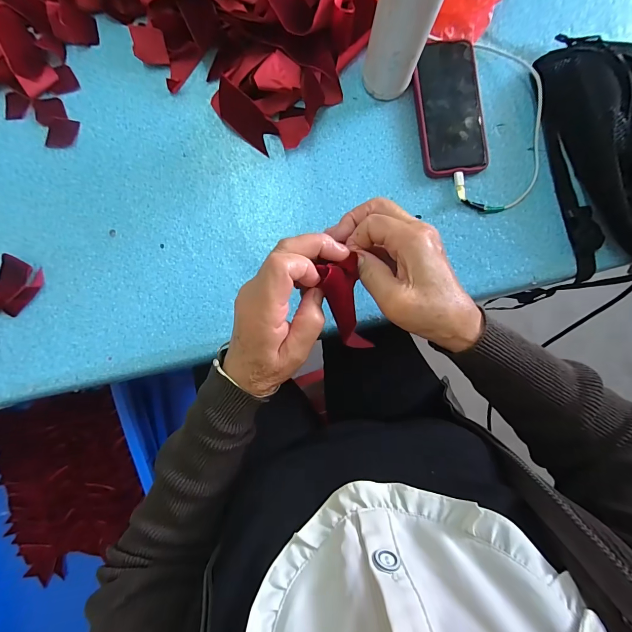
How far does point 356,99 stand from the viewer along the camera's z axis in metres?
0.423

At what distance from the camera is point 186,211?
0.409 metres

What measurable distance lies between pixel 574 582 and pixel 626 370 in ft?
4.712

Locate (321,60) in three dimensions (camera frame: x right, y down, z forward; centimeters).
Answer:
(0.6, -30.3, 40.4)

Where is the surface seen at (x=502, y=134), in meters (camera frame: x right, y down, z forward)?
(0.232, -0.226, 0.425)

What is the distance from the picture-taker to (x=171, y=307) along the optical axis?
405 millimetres

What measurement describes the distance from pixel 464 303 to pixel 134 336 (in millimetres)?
358

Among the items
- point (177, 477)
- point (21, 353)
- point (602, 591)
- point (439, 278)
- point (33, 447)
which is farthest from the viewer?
point (33, 447)

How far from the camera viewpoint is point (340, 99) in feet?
1.378

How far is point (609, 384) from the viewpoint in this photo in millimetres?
1261

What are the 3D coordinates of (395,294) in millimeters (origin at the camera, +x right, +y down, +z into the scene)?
(57, -15, 242)

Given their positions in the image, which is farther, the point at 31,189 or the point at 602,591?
the point at 31,189

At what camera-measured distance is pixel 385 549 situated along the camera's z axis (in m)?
0.203

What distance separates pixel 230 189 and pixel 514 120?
0.364 metres

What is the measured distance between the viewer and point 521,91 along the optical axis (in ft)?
1.412

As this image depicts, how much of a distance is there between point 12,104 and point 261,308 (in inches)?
17.16

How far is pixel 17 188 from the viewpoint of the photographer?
40.0 centimetres

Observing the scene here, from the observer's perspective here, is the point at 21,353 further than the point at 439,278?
Yes

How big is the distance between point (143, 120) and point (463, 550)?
0.518 metres

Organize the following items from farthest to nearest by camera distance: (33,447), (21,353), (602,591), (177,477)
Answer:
(33,447) > (21,353) > (177,477) > (602,591)

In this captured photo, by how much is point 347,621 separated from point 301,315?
0.586 feet

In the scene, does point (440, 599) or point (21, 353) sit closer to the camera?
point (440, 599)

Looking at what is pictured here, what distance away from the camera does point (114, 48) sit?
41.3 centimetres
